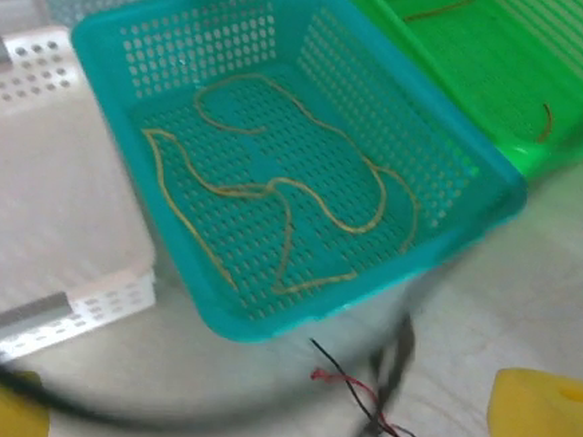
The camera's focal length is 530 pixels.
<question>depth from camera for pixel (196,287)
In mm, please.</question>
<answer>approximately 328mm</answer>
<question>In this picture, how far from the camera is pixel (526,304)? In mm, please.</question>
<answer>approximately 465mm</answer>
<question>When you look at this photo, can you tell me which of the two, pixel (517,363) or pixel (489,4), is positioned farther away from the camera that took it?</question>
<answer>pixel (489,4)</answer>
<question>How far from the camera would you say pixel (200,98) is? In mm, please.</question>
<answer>approximately 560mm</answer>
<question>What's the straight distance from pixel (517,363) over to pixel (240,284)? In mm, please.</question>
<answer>approximately 233mm</answer>
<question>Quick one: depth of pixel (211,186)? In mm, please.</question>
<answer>approximately 493mm</answer>
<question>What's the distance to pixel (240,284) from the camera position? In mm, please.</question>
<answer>approximately 442mm</answer>
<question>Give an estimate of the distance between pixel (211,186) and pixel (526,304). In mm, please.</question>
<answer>approximately 298mm</answer>
